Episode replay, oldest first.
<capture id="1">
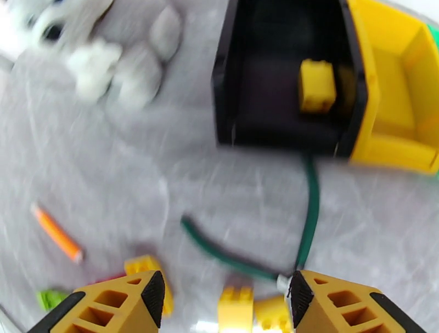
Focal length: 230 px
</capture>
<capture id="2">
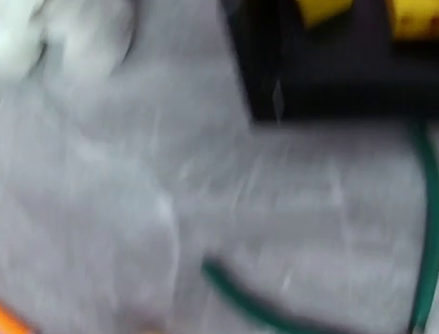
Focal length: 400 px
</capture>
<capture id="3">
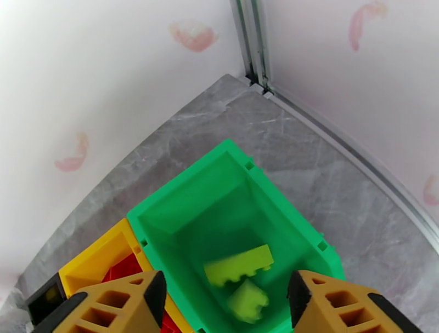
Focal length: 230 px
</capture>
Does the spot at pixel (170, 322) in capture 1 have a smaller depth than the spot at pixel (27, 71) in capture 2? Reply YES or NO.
YES.

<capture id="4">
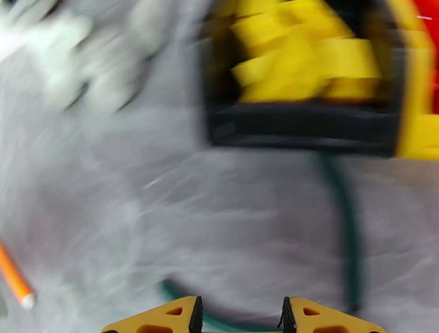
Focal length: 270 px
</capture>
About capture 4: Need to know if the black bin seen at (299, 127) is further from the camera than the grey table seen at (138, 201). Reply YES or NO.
NO.

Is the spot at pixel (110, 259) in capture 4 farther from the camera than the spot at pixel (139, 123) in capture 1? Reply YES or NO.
NO.

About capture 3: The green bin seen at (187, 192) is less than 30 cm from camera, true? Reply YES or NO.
YES.

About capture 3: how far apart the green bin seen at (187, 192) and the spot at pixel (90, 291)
About 15.3 cm.

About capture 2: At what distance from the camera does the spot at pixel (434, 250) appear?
About 17.3 cm.

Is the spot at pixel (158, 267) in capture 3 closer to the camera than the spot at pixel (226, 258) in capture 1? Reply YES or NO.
YES.

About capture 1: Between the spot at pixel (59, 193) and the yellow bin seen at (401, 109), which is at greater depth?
The spot at pixel (59, 193).

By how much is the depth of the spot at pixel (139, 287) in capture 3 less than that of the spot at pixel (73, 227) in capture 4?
13.1 cm.

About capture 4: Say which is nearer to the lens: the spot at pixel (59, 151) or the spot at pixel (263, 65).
The spot at pixel (263, 65).

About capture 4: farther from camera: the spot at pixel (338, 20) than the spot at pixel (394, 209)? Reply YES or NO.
YES.

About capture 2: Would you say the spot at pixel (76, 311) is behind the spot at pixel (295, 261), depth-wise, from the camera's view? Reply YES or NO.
YES.

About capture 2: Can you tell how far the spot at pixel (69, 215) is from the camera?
About 25.2 cm.

